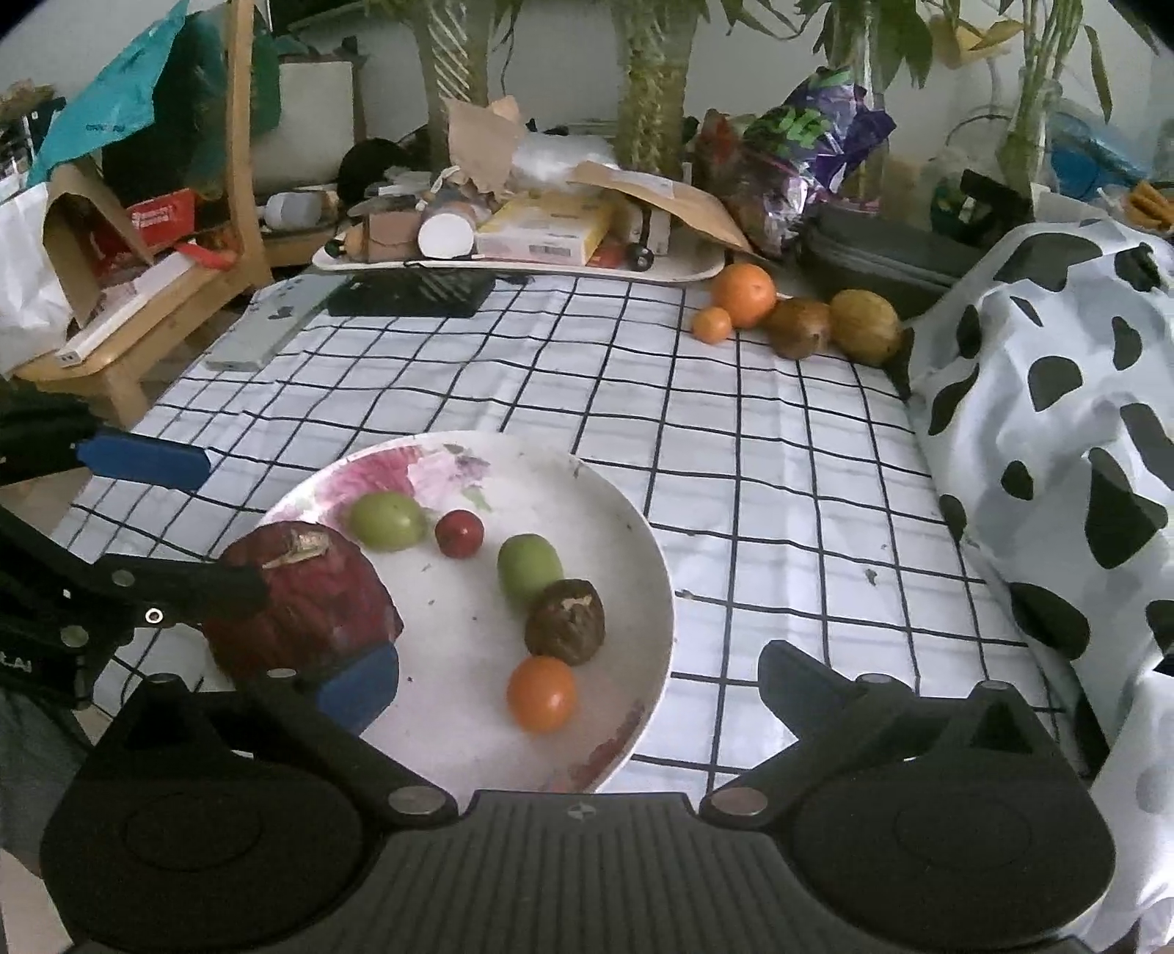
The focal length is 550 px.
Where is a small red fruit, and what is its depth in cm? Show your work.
Pixel: (458, 531)
Endpoints: (459, 510), (459, 558)
Apparent size = 558 − 510 = 48 px
Actual size ≈ 2.2 cm
Depth = focal length × actual size ÷ apparent size = 550 × 2.2 ÷ 48 = 25.2 cm
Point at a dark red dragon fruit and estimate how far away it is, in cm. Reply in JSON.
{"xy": [328, 610], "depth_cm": 17.0}
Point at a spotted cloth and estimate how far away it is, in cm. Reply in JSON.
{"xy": [1037, 379], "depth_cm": 25.8}
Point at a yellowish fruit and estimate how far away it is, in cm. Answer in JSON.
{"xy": [866, 326], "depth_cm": 35.3}
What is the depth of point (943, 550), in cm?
26.3
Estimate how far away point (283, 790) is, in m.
0.053
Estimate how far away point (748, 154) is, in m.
0.426
